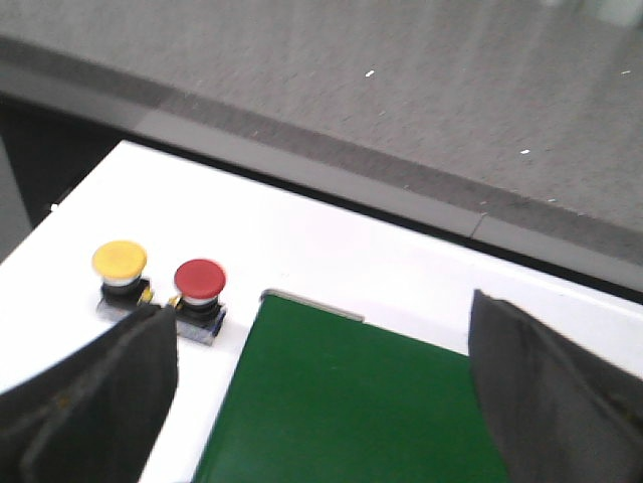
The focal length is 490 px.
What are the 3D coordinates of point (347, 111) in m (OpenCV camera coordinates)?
(0.027, -0.116, 0.531)

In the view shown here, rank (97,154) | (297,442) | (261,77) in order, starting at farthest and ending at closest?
(97,154)
(261,77)
(297,442)

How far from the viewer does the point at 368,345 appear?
0.364 metres

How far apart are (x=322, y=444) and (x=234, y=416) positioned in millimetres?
58

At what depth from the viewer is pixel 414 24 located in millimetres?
725

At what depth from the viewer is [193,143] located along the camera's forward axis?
55.8 cm

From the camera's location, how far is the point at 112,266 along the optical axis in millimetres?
363

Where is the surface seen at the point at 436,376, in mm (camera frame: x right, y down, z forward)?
(82, 113, 357)

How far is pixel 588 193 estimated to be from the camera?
0.509m

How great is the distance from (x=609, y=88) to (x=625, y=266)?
11.90 inches

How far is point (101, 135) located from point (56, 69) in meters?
0.087

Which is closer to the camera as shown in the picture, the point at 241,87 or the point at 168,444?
the point at 168,444

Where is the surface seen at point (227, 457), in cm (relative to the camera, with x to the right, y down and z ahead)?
(-5.6, 14.2, 29.6)

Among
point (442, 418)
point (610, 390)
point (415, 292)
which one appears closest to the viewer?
point (610, 390)

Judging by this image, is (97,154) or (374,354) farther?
(97,154)

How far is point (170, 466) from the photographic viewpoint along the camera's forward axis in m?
0.347

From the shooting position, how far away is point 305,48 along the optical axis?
1.994ft

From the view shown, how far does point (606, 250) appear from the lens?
0.510 meters

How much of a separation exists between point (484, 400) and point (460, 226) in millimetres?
454

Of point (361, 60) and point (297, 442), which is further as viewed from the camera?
point (361, 60)

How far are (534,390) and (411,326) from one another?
0.388m

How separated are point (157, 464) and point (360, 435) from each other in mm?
146

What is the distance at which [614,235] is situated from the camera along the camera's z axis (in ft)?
1.619
